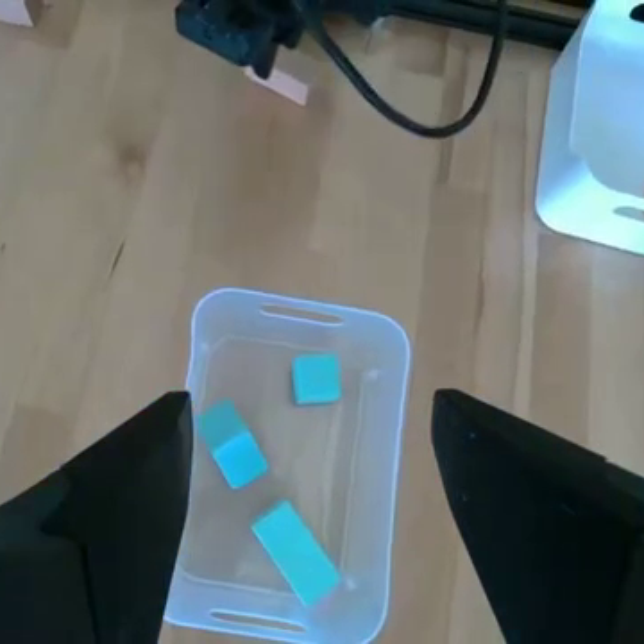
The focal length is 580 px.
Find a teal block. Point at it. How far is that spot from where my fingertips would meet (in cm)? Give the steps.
Where the fingertips would meet: at (318, 416), depth ≈ 10.9 cm
Teal block: at (285, 535), depth ≈ 37.2 cm
Ahead = object depth - fingertip depth = 37.2 - 10.9 = 26.3 cm
Right of the fingertips ≈ 0.4 cm
Down from the fingertips ≈ 12.2 cm
Straight-line distance = √(ahead² + right² + down²) = √(26.3² + 0.4² + 12.2²) = 29.0 cm
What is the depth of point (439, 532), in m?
0.414
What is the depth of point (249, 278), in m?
0.455
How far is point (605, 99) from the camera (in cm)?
51.2
